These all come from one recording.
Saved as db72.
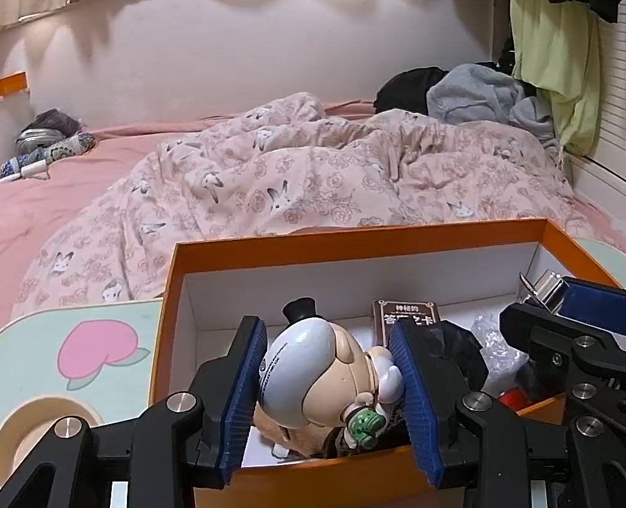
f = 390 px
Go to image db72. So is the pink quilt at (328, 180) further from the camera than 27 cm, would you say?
Yes.
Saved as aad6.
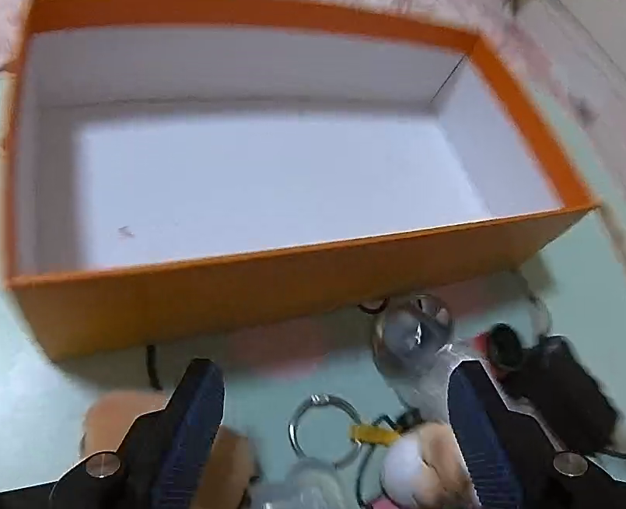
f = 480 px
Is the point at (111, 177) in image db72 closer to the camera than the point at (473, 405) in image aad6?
No.
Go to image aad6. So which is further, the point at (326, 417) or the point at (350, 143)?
The point at (350, 143).
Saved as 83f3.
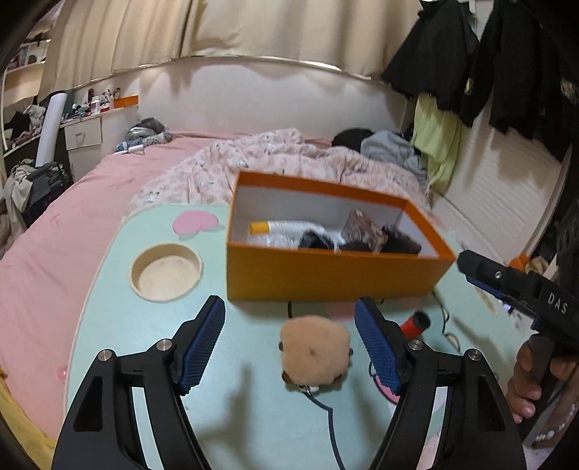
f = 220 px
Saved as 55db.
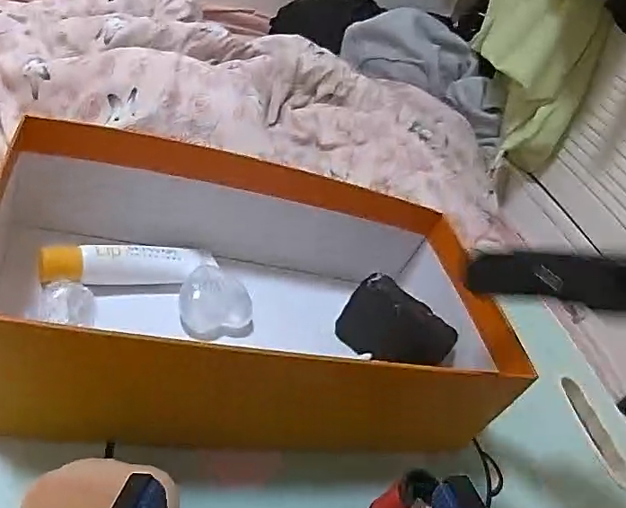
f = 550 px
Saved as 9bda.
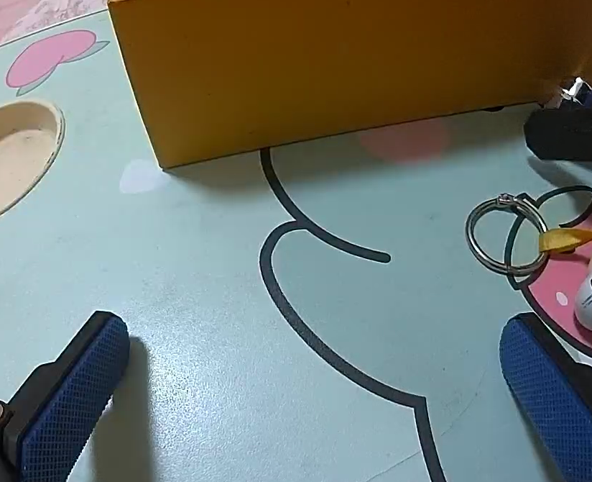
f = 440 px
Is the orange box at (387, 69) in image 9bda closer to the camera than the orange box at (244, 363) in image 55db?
Yes.
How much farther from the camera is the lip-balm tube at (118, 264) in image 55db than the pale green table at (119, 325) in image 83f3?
11.0 cm.
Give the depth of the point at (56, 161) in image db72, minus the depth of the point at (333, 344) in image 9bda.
101.5 cm.
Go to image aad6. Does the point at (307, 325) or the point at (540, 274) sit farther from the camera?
The point at (540, 274).
